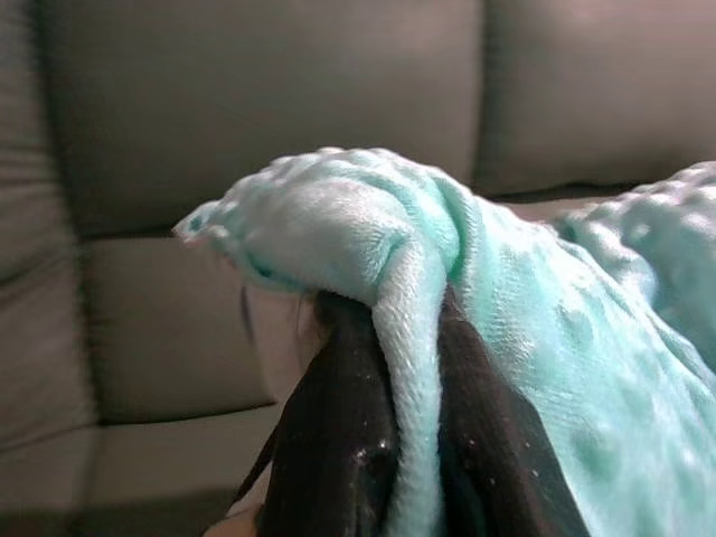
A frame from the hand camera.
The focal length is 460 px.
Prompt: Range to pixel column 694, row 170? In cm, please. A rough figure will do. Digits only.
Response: 22

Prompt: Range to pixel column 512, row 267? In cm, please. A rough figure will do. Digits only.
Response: 11

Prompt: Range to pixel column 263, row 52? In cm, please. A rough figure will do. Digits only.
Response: 53

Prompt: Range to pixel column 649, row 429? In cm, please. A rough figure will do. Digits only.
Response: 10

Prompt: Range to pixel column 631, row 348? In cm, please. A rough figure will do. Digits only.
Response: 12

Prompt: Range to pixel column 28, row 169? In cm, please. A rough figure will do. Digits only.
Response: 53

